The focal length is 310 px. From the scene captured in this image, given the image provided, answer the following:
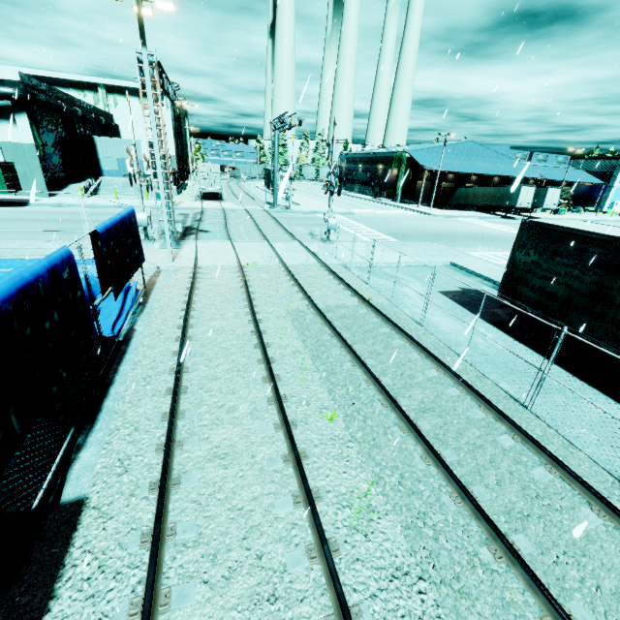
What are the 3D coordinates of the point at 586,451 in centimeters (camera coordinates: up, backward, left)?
(-285, -623, -556)

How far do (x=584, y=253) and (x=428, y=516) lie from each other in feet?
28.5

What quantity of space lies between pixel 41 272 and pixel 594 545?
9181 mm

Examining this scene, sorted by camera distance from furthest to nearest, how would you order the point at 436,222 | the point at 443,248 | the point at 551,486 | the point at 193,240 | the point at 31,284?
the point at 436,222, the point at 443,248, the point at 193,240, the point at 551,486, the point at 31,284

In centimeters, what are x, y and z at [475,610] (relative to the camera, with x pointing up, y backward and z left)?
(-364, -375, -200)

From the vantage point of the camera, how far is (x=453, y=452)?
5.80 meters

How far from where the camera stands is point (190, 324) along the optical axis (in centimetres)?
938

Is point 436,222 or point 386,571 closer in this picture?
point 386,571

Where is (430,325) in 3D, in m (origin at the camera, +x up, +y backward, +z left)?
(-0.57, -10.96, -4.26)

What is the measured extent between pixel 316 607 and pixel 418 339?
24.1ft

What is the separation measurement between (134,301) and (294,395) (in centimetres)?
752

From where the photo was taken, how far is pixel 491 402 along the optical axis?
6.82 metres

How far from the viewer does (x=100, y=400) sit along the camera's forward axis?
21.8 feet

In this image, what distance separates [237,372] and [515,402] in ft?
22.0

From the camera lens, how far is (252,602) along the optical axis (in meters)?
3.64

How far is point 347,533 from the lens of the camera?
4383 millimetres

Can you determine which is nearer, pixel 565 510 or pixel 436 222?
pixel 565 510

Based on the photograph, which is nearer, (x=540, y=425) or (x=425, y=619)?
(x=425, y=619)

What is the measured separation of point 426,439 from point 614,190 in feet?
290

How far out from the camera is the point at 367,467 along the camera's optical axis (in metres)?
5.52

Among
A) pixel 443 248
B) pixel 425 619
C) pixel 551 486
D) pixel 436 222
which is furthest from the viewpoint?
pixel 436 222

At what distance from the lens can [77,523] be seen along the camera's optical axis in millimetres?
4383

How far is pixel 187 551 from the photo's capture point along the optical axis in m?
4.05
